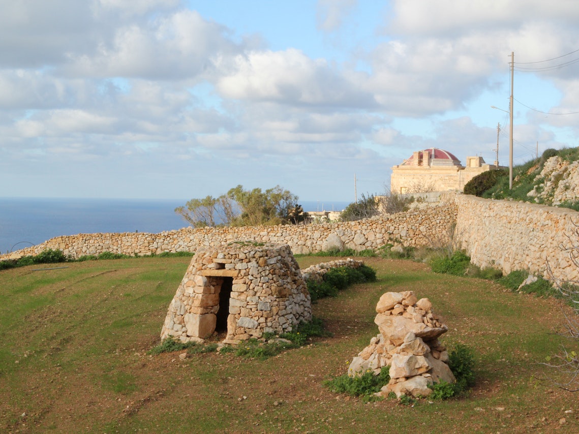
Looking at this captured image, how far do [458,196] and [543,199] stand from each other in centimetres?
773

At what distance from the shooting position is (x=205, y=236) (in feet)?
93.7

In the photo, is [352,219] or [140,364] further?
[352,219]

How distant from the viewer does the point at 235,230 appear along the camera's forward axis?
1121 inches

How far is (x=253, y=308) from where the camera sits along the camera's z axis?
1122cm

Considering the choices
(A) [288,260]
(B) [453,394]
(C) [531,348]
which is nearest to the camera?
(B) [453,394]

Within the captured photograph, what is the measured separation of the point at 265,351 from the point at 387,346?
9.59 feet

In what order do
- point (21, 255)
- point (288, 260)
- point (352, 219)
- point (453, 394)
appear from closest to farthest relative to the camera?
point (453, 394) → point (288, 260) → point (21, 255) → point (352, 219)

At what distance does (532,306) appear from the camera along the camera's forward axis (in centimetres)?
1318

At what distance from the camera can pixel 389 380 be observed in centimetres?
814

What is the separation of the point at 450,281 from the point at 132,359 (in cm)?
1009

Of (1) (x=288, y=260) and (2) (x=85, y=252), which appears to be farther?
(2) (x=85, y=252)

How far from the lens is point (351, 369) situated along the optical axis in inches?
344

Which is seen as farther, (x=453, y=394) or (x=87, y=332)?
(x=87, y=332)

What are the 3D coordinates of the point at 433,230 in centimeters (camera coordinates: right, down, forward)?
(664, 65, 2645)

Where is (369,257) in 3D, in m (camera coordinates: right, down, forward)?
(3.55, 1.79, 25.39)

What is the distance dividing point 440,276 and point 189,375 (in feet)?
36.8

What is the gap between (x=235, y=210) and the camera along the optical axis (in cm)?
4641

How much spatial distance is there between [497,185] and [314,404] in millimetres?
22976

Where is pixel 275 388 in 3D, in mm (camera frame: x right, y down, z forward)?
(-223, 2670, 8927)

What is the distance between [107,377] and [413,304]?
5428 mm

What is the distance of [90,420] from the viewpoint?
321 inches

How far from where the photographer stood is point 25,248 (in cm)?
2896
